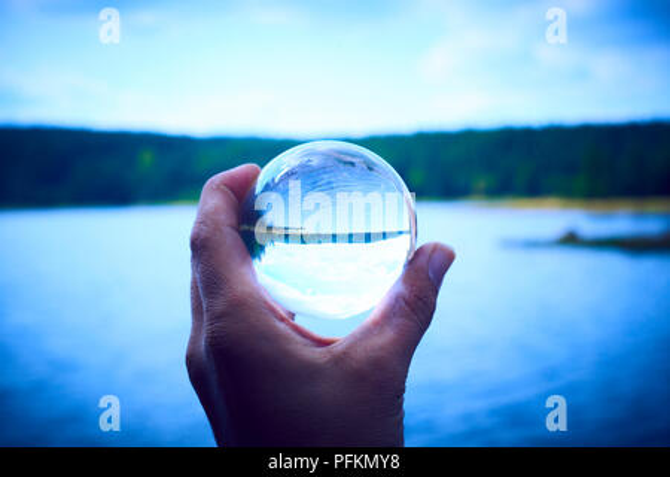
In the real world, how wide is the crystal ball, in inches?
=> about 3 in
Could you estimate how far the crystal ball is from the camera, in inches?
=> about 11 in
